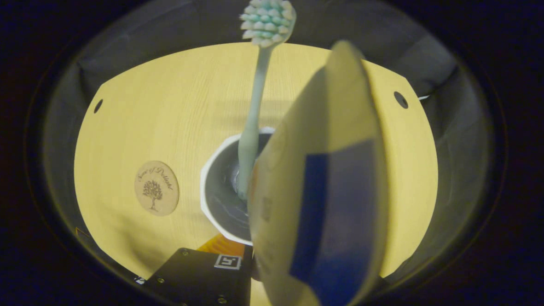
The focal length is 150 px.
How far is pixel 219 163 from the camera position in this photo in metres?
0.089

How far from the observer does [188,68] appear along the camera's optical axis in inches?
8.32

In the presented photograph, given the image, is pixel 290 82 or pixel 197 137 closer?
pixel 197 137

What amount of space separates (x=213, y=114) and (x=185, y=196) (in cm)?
13.5

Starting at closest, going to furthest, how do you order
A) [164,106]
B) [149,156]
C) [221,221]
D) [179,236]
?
[221,221]
[179,236]
[149,156]
[164,106]

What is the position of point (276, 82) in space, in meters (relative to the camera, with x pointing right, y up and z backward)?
(0.009, 0.127, -0.211)

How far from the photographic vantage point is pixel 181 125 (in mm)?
185

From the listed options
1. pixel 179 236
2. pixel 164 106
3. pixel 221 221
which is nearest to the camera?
pixel 221 221

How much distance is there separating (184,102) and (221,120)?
82mm

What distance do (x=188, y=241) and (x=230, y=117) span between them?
0.212m

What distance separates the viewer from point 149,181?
15.8 centimetres

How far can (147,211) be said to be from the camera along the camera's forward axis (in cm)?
14.9

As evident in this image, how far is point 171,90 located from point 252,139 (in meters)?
0.232

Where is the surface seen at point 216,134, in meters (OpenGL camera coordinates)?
(-0.074, 0.028, -0.186)

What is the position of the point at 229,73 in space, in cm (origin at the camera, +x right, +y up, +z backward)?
(-7.1, 15.5, -21.1)

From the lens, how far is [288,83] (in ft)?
0.694

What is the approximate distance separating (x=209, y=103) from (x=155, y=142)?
0.110 m

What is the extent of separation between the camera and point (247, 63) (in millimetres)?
219

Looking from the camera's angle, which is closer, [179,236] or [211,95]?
[179,236]

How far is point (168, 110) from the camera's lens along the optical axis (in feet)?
0.620

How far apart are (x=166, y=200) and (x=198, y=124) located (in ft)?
0.432

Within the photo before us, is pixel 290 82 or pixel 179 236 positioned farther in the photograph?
pixel 290 82

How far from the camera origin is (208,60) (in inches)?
8.61
